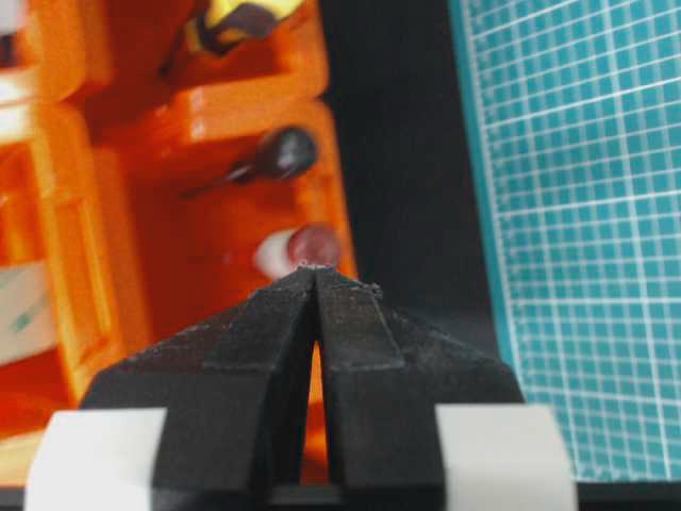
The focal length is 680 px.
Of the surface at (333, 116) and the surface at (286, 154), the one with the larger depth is the surface at (333, 116).
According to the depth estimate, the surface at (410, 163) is 17.0 inches from the camera.
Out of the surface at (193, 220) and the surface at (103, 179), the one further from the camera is the surface at (193, 220).
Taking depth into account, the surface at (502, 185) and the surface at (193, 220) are 7.1 inches apart.
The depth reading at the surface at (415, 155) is 16.8 inches.
